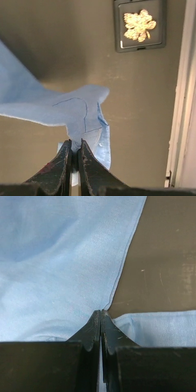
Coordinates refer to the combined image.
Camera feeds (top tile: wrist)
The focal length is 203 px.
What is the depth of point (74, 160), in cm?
10.1
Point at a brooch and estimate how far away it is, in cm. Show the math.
Pixel: (139, 25)
Opposite edges: (125, 25), (155, 25)
Apparent span = 155 - 125 = 30 px
Actual span ≈ 4.0 cm
Depth = focal length · actual span / apparent span = 203 · 4.0 / 30 = 27.1 cm
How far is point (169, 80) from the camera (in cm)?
31.1
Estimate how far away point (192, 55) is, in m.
0.306
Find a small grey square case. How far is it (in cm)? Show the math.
Pixel: (117, 28)
Opposite edges: (114, 21), (166, 21)
Apparent span = 166 - 114 = 52 px
Actual span ≈ 7.1 cm
Depth = focal length · actual span / apparent span = 203 · 7.1 / 52 = 27.7 cm
